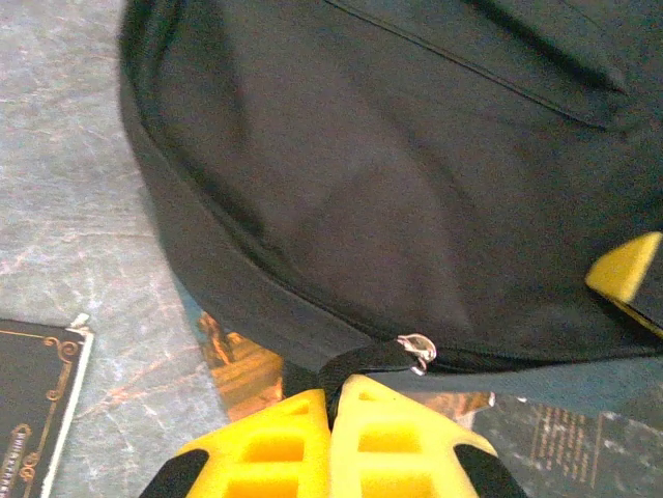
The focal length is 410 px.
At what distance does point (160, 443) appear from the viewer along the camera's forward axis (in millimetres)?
242

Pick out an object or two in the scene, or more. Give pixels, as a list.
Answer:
- metal zipper slider (418, 351)

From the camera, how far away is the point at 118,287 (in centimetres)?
25.2

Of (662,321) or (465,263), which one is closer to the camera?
(662,321)

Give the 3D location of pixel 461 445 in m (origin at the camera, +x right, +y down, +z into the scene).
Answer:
(0.021, 0.031, 0.064)

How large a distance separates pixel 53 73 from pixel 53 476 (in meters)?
0.247

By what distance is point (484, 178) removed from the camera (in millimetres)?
241

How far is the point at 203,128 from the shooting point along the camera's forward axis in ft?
0.683

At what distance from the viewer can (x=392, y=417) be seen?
71 mm

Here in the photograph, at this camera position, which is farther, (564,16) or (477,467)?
(564,16)

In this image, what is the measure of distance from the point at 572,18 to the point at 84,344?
0.347m

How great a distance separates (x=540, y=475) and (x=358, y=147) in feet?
0.838

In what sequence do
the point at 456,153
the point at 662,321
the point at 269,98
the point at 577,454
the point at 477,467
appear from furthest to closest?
the point at 577,454, the point at 456,153, the point at 269,98, the point at 662,321, the point at 477,467

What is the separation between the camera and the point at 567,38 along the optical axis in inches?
9.58

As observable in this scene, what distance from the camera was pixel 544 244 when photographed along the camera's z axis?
24.0 cm

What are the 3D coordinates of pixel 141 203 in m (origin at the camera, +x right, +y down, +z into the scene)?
(-0.121, -0.030, 0.265)

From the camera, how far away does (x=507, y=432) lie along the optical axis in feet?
0.920

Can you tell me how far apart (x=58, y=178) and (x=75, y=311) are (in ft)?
0.278
